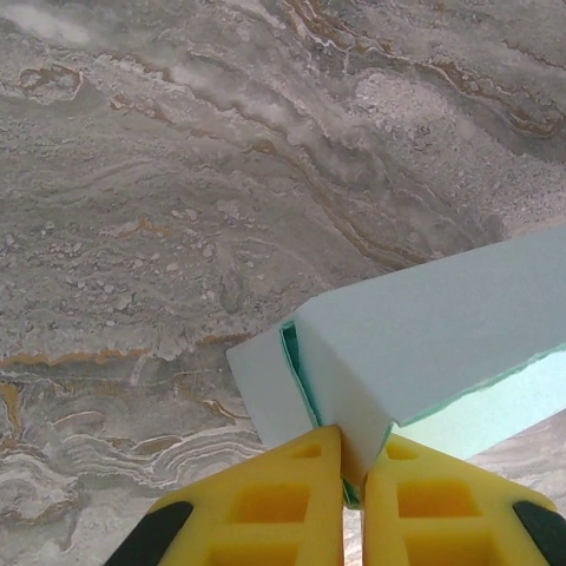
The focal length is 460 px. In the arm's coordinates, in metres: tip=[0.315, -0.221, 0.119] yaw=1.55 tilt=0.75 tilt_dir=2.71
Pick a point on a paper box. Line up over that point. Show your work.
Paper box: at (458, 350)
Where the gripper would land: (268, 427)
Offset right in the image: about 0.011 m
Offset up in the image: about 0.020 m
Image right, in the arm's axes = (cos(yaw), sin(yaw)) = (cos(1.55), sin(1.55)) = (0.021, 1.000)
Image up, in the arm's axes = (-sin(yaw), cos(yaw)) = (-1.000, 0.021)
Move = offset right * image right + offset up * image up = 0.011 * (0.021, 1.000) + 0.020 * (-1.000, 0.021) = (-0.020, 0.011) m
Goal = tip + move = (0.315, -0.221) + (-0.020, 0.011) = (0.295, -0.210) m
Length of the move = sqrt((-0.020)^2 + 0.011^2) = 0.023 m
Lined up before the move (within 0.02 m)? 0.023 >= 0.02, so no
